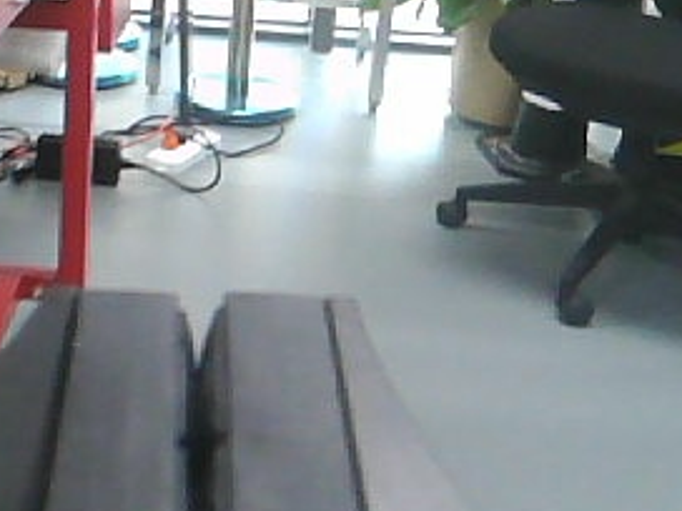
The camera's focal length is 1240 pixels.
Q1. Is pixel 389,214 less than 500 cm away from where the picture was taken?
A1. Yes.

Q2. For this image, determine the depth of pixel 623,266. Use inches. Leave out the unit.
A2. 94.7

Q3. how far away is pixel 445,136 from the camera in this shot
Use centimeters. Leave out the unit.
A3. 296.3

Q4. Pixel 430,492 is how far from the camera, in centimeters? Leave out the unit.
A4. 9.4

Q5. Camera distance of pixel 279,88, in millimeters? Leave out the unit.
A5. 3074

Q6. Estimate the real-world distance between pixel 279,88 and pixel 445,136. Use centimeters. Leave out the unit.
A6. 43.1

